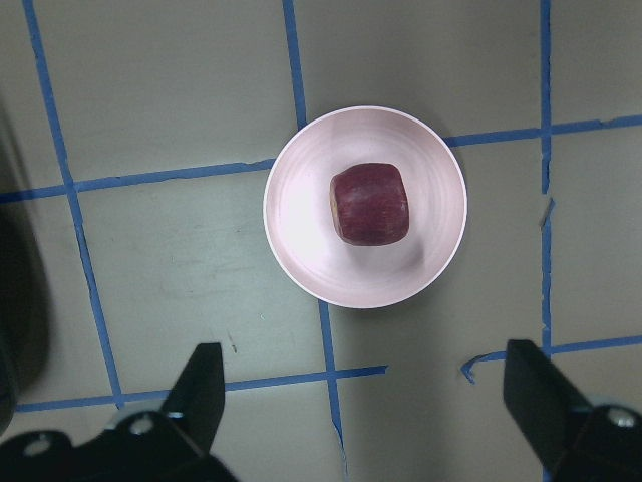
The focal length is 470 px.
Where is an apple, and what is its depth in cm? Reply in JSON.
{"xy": [368, 201], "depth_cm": 38.5}
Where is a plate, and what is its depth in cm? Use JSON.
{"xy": [346, 275], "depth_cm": 47.6}
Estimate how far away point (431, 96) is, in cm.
45.0
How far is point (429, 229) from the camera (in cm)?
47.0
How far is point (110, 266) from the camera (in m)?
0.48
